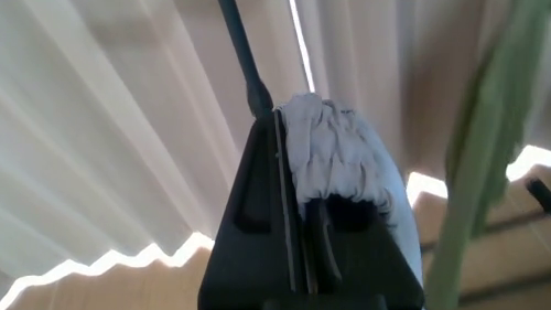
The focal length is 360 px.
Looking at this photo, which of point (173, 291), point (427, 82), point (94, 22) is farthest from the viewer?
point (173, 291)

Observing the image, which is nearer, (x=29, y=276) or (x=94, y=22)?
(x=94, y=22)

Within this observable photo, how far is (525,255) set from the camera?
3.498 ft

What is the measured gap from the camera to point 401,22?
0.684 meters

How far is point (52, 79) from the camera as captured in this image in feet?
2.216

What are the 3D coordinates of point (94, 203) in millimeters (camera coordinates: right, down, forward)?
(-511, 136, 997)

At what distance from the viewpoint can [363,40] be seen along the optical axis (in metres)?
0.697

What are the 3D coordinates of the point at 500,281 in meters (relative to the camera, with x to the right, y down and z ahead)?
(0.631, 0.355, 1.043)

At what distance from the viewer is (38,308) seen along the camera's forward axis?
1299 mm

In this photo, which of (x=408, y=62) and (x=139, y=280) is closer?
(x=408, y=62)

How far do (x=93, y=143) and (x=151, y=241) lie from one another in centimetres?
48.2

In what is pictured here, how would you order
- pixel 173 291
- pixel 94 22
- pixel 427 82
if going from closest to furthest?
pixel 94 22
pixel 427 82
pixel 173 291

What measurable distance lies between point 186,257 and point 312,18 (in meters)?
0.976

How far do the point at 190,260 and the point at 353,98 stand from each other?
2.740 feet

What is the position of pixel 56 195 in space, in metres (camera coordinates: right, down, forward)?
(-0.590, 0.110, 0.948)

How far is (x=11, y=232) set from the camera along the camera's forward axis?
41.63 inches

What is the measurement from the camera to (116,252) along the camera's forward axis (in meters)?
1.213

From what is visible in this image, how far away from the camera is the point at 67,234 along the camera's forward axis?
43.43 inches

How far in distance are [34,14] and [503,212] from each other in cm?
128.6

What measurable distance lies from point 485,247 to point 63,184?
3.951 ft

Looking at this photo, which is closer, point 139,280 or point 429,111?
point 429,111

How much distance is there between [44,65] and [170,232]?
667 millimetres

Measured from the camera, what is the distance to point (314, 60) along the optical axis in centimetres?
68.1
